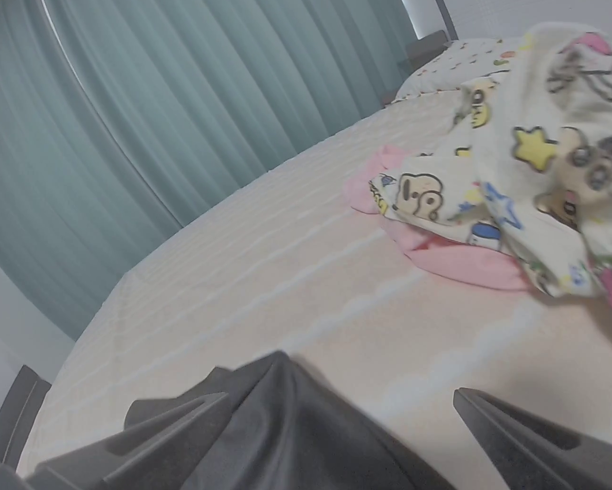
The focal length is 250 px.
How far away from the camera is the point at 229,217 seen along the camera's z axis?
0.669 metres

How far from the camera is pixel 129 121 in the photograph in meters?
1.116

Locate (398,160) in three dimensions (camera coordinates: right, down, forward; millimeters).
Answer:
(102, -97, 262)

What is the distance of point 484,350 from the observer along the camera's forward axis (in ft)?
0.329

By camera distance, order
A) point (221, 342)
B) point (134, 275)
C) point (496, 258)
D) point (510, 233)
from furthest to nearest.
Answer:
1. point (134, 275)
2. point (221, 342)
3. point (496, 258)
4. point (510, 233)

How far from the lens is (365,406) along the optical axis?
0.368ft

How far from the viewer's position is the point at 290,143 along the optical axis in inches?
51.03

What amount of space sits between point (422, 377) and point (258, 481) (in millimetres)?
100

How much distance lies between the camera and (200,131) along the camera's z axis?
1205 millimetres

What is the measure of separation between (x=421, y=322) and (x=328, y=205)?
25.4 centimetres

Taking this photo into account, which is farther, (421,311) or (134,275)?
(134,275)

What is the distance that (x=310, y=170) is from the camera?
24.02 inches

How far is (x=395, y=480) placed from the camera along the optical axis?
2.60 inches

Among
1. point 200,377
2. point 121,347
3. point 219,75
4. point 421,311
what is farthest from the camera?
point 219,75

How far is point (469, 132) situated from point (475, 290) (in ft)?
0.333

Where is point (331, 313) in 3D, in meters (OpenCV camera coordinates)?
(0.019, 0.053, 0.184)

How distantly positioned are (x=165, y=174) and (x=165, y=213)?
9.04 inches

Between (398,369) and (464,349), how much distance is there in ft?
0.128

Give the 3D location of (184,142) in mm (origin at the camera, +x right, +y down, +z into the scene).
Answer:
(-648, -548, 1215)

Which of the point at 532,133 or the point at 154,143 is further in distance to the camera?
the point at 154,143

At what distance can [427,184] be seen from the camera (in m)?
0.147

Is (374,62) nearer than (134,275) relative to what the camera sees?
No

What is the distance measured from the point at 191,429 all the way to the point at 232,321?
190 millimetres
